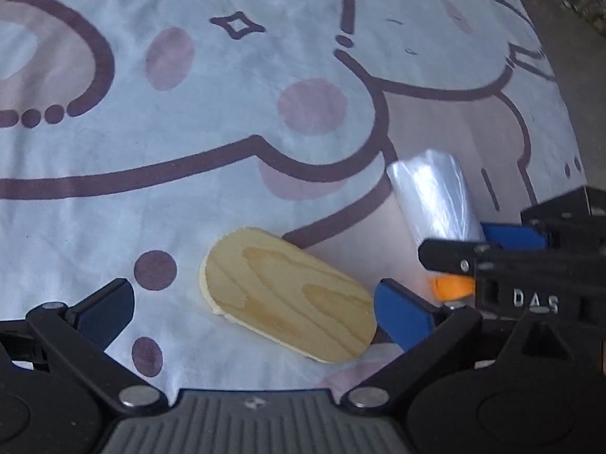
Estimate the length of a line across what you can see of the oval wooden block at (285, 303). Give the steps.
Actual size: about 4.4 cm
Endpoints: (269, 338), (310, 254)
Apparent size = sqrt((310 - 269)^2 + (338 - 254)^2) = 93 px
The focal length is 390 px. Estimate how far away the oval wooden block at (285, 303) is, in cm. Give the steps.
Distance from the camera = focal length * actual size / apparent size = 390 * 4.4 / 93 = 18.5 cm
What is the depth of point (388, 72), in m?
0.276
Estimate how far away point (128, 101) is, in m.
0.212
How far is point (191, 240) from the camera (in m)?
0.198
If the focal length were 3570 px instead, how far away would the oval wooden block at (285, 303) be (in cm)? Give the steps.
Distance from the camera = focal length * actual size / apparent size = 3570 * 4.4 / 93 = 168.9 cm
